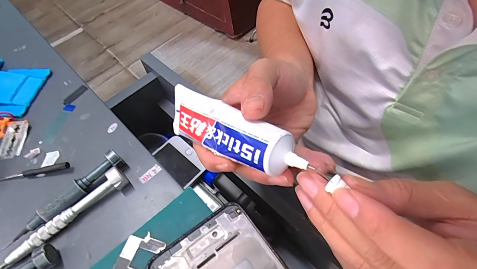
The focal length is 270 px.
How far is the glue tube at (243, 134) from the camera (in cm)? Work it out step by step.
Opposite edges: (174, 105), (309, 167)
True span ≈ 10.8 cm
Apparent span = √((309 - 174)² + (167 - 105)²) = 149 px
Distance = focal length · true span / apparent span = 270 · 10.8 / 149 = 19.6 cm
